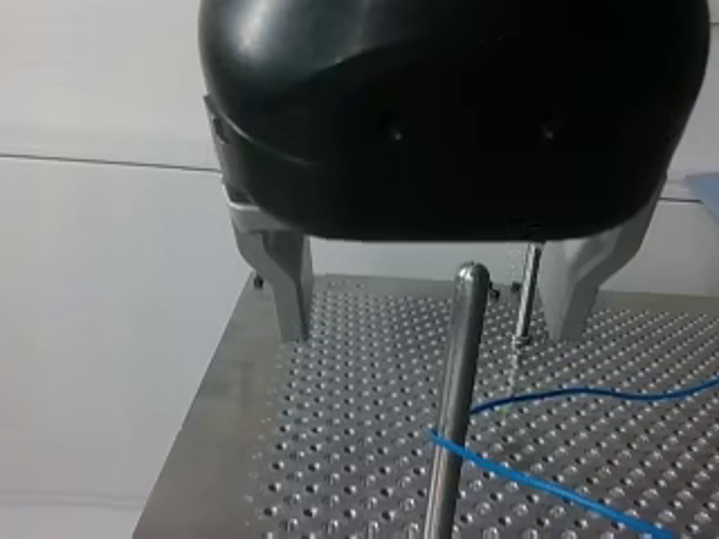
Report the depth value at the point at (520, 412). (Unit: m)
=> 0.465
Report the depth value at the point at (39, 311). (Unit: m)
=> 1.239
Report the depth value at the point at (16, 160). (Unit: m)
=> 1.160
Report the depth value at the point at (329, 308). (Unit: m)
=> 0.626
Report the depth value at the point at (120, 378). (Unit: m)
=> 1.289
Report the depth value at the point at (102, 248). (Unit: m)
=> 1.208
